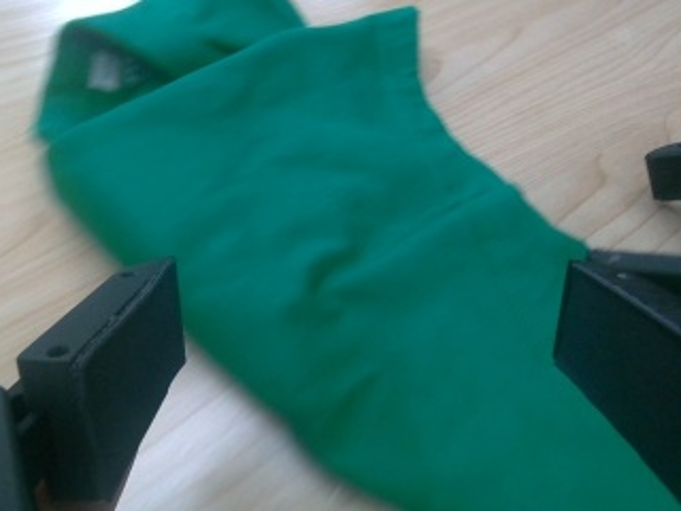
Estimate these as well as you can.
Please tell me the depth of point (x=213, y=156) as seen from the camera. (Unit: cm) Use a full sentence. The range from the camera to point (x=213, y=156) is 16.8 centimetres.
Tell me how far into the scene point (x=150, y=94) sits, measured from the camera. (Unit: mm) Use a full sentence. In camera coordinates, point (x=150, y=94) has a depth of 166 millimetres.
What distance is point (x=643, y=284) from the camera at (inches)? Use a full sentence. The camera sees point (x=643, y=284) at a depth of 3.2 inches.
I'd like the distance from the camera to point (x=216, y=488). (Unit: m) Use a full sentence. The range from the camera to point (x=216, y=488) is 0.133 metres.
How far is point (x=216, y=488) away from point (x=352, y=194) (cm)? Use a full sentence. Taking depth into account, point (x=216, y=488) and point (x=352, y=194) are 10.6 centimetres apart.
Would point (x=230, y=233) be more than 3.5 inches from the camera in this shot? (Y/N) Y.
